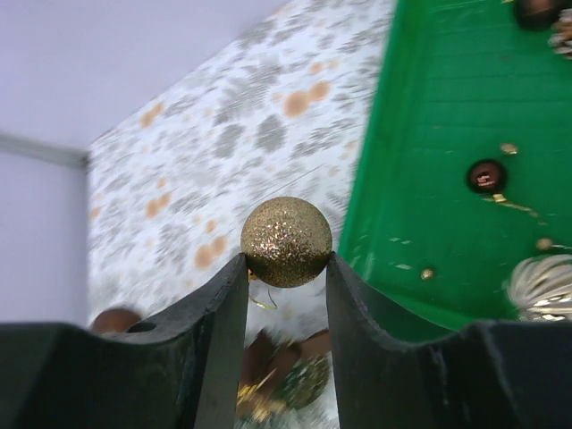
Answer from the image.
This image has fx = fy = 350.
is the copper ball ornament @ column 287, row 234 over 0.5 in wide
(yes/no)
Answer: Yes.
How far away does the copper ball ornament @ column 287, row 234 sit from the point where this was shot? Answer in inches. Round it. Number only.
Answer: 5
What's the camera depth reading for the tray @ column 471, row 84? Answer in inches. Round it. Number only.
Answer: 15
